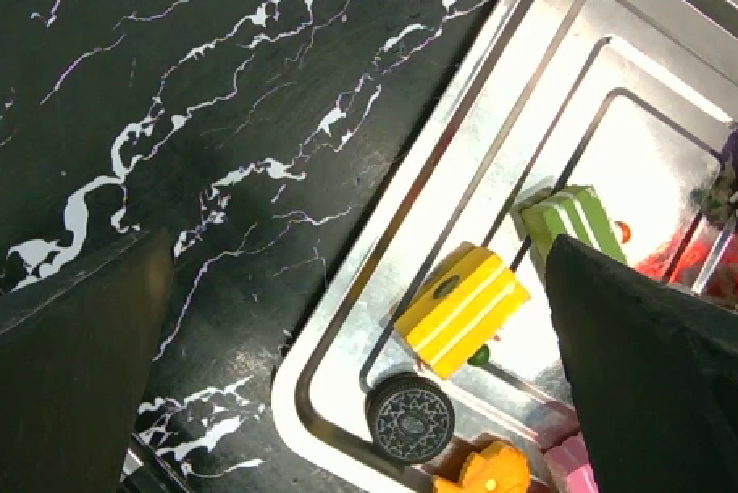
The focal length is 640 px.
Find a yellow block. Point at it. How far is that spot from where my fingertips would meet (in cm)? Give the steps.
Where the fingertips would meet: pixel (355, 248), depth ≈ 14.9 cm
Yellow block: pixel (462, 307), depth ≈ 32.0 cm
Ahead = object depth - fingertip depth = 32.0 - 14.9 = 17.1 cm
Right of the fingertips ≈ 5.2 cm
Down from the fingertips ≈ 5.2 cm
Distance = sqrt(ahead^2 + right^2 + down^2) = sqrt(17.1^2 + 5.2^2 + 5.2^2) = 18.6 cm
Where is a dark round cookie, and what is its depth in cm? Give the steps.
Pixel: (409, 409)
Opposite edges: (400, 375), (421, 461)
Apparent size = sqrt((421 - 400)^2 + (461 - 375)^2) = 89 px
Physical size ≈ 4.7 cm
Depth = focal length * physical size / apparent size = 640 * 4.7 / 89 = 33.8 cm
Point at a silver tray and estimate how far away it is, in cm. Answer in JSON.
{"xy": [612, 67], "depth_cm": 36.5}
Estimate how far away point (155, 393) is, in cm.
32.5
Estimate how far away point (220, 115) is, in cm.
33.0
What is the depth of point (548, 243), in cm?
33.3
